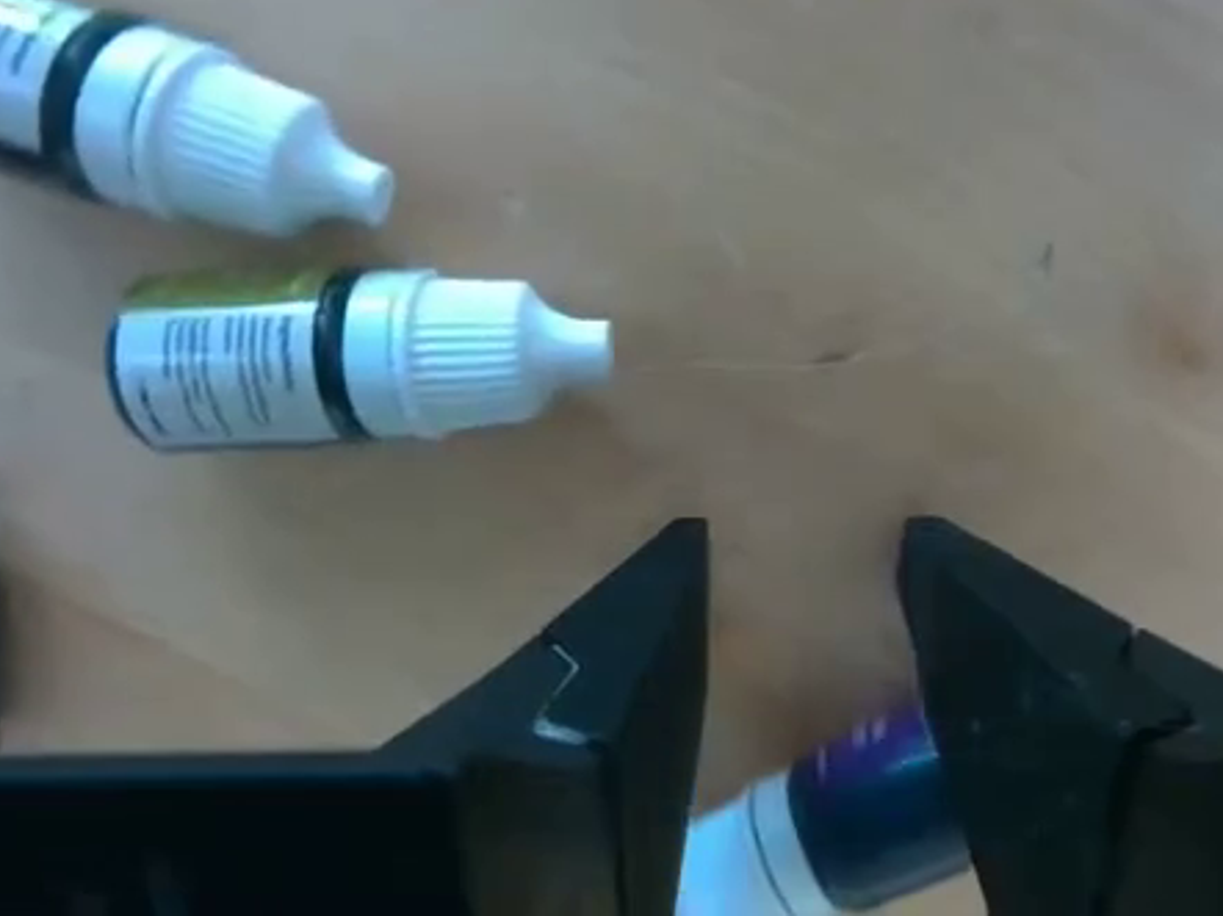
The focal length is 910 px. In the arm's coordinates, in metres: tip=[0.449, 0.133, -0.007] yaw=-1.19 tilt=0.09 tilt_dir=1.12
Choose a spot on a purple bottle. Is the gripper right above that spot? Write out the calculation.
Purple bottle: at (831, 842)
Where the gripper would land: (830, 570)
Error right in the picture: about 0.000 m
Error up in the picture: about -0.025 m
Picture right, in the arm's axes = (cos(yaw), sin(yaw)) = (cos(-1.19), sin(-1.19)) = (0.372, -0.928)
Picture up, in the arm's axes = (-sin(yaw), cos(yaw)) = (0.928, 0.372)
Move = error right * picture right + error up * picture up = 0.000 * (0.372, -0.928) + (-0.025) * (0.928, 0.372) = (-0.023, -0.009) m
New position = tip + move = (0.449, 0.133) + (-0.023, -0.009) = (0.426, 0.124) m
Length of the move = sqrt((-0.023)^2 + (-0.009)^2) = 0.025 m
Lined up (within 0.02 m)? 0.025 >= 0.02, so no
